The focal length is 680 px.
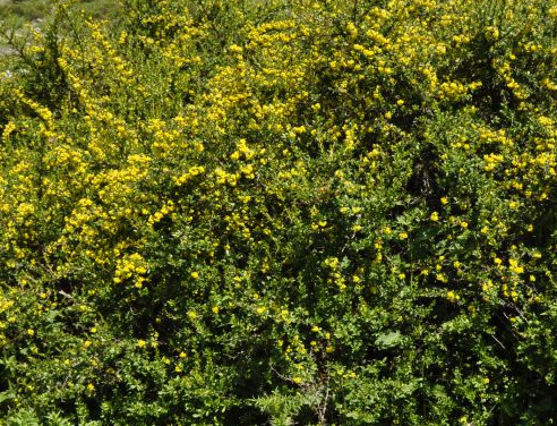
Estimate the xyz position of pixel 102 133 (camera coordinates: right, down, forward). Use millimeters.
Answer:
(-1563, -729, 6393)

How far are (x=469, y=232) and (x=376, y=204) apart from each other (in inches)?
26.0

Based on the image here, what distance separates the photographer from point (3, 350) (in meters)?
5.20

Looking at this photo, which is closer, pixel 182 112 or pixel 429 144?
pixel 429 144

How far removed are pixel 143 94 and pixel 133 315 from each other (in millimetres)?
2601

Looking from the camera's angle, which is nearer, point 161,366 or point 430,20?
point 161,366

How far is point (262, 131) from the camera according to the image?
17.2 ft

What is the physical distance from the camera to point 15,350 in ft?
17.0

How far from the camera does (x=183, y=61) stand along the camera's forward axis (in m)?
7.20

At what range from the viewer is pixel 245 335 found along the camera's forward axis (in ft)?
14.6

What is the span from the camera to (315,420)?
174 inches

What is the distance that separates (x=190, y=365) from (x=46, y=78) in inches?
200

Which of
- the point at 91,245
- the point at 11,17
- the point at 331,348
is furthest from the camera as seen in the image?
the point at 11,17

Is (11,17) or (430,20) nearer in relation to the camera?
(430,20)

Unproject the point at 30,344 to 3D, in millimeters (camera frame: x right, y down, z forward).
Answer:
(-1736, 935, 5124)

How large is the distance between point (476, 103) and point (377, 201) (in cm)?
154

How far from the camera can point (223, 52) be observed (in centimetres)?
758

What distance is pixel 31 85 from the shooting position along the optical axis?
860 centimetres

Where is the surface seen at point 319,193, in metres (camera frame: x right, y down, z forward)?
(0.30, -0.14, 4.74)

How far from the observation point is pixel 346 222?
15.1ft

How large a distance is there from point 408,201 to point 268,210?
40.0 inches

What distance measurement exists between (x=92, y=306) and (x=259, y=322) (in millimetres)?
1295

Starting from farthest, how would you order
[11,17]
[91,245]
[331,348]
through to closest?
[11,17], [91,245], [331,348]
